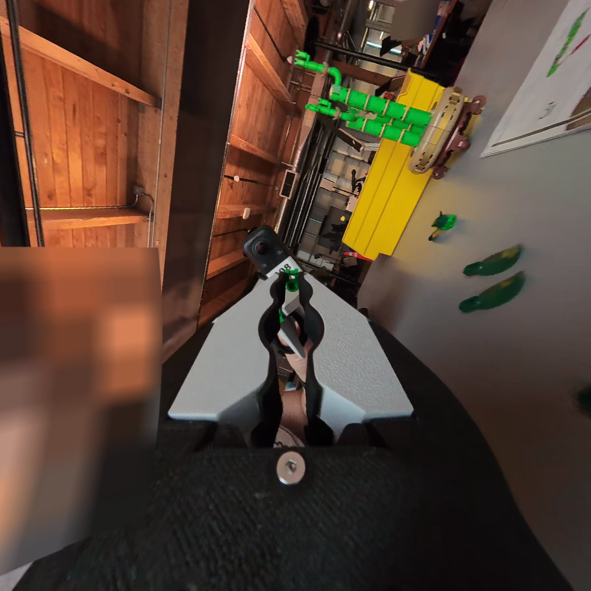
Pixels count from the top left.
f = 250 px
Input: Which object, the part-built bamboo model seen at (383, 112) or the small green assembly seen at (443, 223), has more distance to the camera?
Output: The part-built bamboo model
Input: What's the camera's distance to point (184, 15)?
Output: Around 240.7 centimetres
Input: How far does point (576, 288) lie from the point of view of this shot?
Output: Around 10.3 centimetres
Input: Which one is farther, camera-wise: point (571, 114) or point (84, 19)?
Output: Point (84, 19)
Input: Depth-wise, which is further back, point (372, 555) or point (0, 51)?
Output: Point (0, 51)
